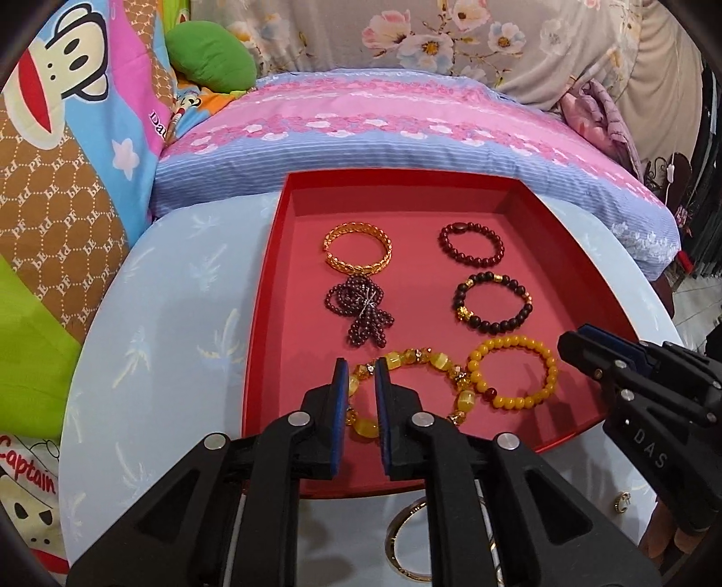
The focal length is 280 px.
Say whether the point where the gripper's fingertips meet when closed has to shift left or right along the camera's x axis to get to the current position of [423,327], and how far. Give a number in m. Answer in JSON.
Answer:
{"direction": "right", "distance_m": 0.043}

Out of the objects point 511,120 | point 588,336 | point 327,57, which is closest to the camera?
point 588,336

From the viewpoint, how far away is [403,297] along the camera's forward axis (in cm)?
20.1

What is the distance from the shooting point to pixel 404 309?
193 millimetres

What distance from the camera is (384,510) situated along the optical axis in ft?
0.364

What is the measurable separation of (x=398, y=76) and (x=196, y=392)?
104.5cm

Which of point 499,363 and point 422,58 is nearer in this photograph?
point 499,363

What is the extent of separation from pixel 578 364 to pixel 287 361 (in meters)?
0.171

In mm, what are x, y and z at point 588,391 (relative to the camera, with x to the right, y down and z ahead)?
(168, 72, 144)

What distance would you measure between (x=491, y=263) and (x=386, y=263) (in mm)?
93

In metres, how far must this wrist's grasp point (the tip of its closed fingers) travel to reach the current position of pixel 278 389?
0.056

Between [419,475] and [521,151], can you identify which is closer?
[419,475]

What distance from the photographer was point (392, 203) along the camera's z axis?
261 mm

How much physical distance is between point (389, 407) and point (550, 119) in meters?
1.221

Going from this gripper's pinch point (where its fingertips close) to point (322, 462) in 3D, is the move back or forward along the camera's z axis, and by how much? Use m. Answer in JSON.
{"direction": "back", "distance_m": 0.069}

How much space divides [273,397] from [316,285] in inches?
3.62

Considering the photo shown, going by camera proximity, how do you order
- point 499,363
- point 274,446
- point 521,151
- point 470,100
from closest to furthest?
point 274,446 → point 499,363 → point 521,151 → point 470,100

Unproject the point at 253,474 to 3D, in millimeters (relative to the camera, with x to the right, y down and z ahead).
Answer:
(-25, 42, 51)

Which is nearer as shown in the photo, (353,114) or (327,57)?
(353,114)

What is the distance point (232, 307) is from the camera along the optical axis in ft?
0.629

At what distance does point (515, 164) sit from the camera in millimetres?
334

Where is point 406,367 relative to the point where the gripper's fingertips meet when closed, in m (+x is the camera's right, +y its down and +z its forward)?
(0.028, 0.010, 0.034)

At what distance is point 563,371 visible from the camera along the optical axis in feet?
0.514

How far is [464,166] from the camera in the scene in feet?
1.100

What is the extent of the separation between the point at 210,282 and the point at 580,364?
26.5cm

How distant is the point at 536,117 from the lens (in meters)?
0.699

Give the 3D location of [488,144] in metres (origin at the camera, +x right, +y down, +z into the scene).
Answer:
(0.192, -0.225, 0.345)
